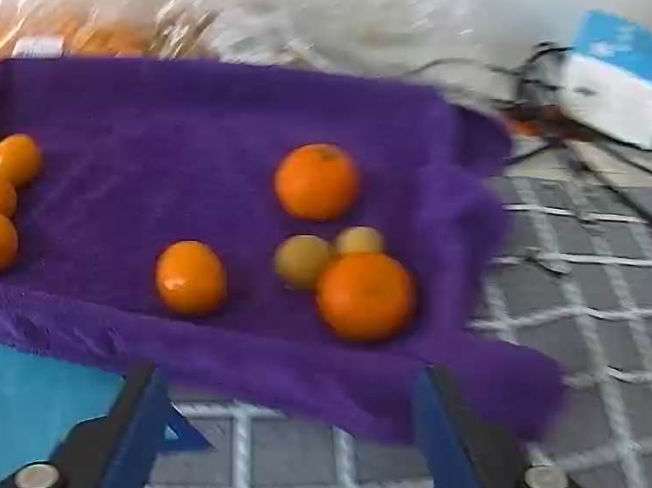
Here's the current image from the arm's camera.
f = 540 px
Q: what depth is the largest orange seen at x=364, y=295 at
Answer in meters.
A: Close to 0.225 meters.
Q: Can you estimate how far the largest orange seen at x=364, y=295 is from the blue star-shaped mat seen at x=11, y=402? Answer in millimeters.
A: I'd say 169 millimeters.
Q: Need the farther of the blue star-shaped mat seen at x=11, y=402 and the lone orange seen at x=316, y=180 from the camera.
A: It's the lone orange.
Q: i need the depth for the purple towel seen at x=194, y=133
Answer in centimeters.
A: Roughly 34.3 centimeters from the viewpoint.
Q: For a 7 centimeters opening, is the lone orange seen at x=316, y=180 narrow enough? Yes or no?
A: Yes.
